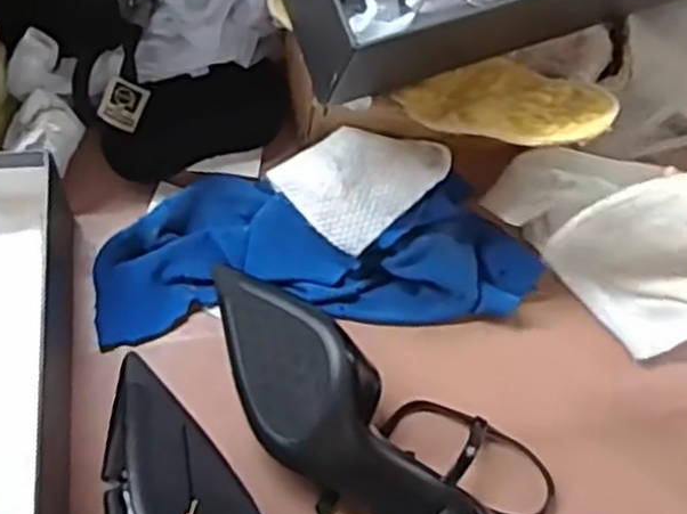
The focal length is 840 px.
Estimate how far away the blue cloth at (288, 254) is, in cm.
54.4
